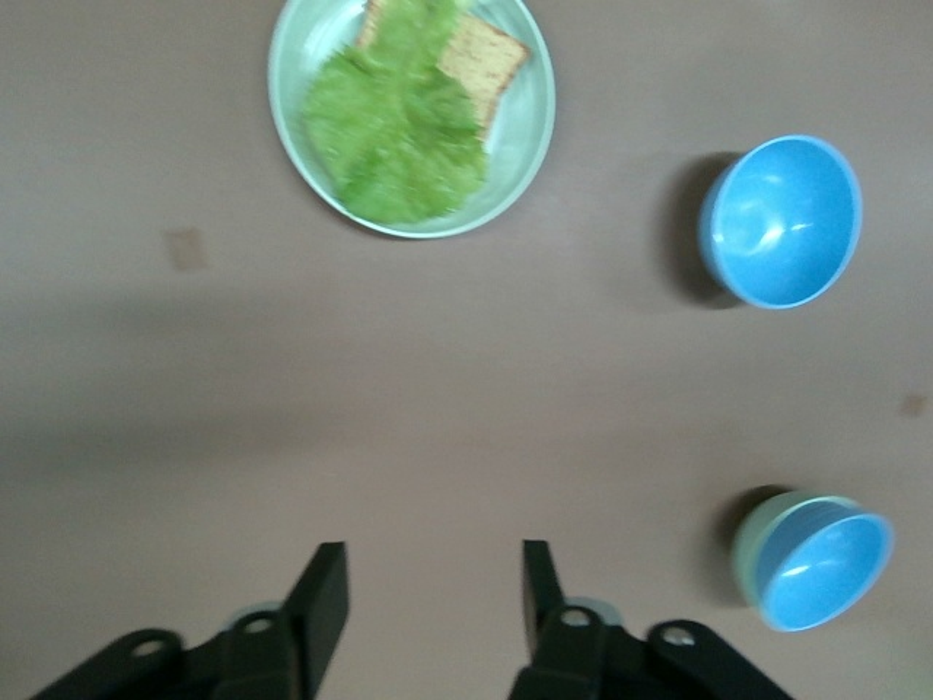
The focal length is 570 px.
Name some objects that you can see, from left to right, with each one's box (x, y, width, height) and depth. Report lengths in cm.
- light green plate: [268, 0, 287, 238]; 38.2 cm
- green lettuce leaf: [305, 0, 182, 223]; 39.2 cm
- bread slice: [357, 0, 174, 139]; 40.4 cm
- blue bowl: [698, 136, 164, 173]; 48.1 cm
- light green bowl: [732, 490, 124, 118]; 52.5 cm
- blue bowl: [755, 500, 139, 131]; 54.9 cm

